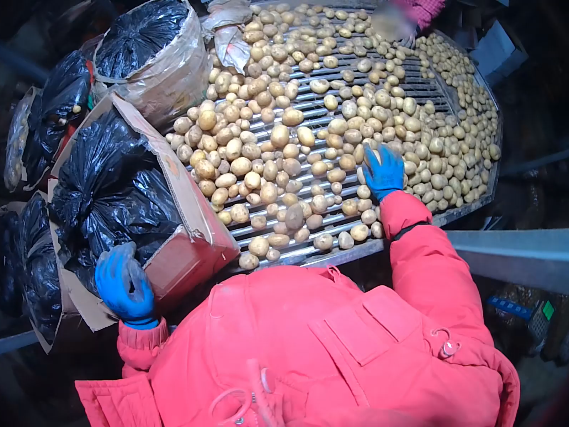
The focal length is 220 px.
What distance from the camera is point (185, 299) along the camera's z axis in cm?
38.1

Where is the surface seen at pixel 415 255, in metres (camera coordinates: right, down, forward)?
(0.227, 0.072, 0.325)

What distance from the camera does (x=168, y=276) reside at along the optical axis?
0.976ft

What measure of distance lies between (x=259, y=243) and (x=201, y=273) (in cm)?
18.7

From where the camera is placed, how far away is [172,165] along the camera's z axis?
312mm

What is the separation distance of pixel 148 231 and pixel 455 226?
0.767 meters

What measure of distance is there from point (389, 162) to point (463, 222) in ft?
1.119

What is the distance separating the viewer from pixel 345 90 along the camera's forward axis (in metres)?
0.553

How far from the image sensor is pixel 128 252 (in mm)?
257

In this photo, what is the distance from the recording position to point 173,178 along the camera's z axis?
291mm

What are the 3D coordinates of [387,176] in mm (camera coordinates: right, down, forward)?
(248, -87, 482)

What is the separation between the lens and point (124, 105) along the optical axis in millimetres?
339

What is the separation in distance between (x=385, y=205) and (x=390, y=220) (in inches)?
2.43

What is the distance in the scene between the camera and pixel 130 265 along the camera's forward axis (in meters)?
0.238

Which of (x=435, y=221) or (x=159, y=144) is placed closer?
(x=159, y=144)

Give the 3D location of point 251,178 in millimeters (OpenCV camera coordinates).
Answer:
(-80, -87, 530)

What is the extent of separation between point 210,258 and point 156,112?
0.422 metres

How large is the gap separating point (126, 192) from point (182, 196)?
13.4cm

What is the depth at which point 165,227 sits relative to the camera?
0.977 feet
